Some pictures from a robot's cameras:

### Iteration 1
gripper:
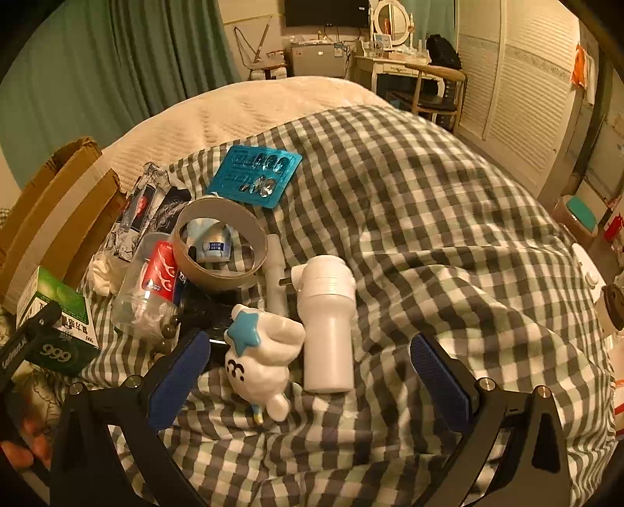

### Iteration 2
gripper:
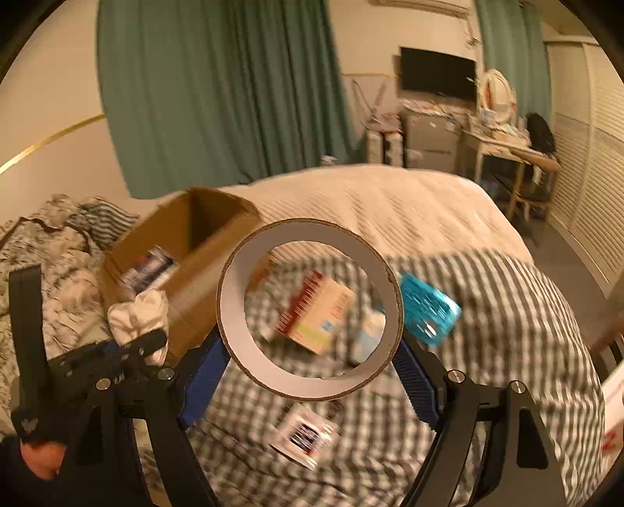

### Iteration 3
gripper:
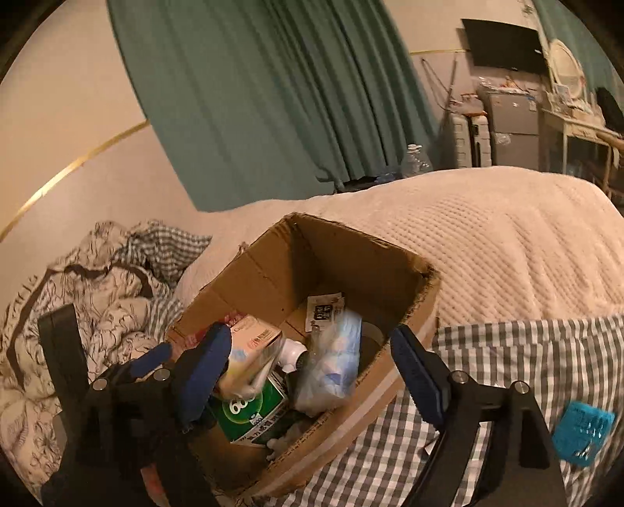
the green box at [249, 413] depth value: 22 cm
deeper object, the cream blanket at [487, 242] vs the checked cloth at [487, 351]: the cream blanket
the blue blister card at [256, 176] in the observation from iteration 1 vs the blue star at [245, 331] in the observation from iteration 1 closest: the blue star
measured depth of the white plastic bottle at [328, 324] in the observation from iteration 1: 15 cm
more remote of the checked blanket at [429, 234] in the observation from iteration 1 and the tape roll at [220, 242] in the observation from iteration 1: the tape roll
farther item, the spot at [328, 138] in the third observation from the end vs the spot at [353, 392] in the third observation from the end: the spot at [328, 138] in the third observation from the end
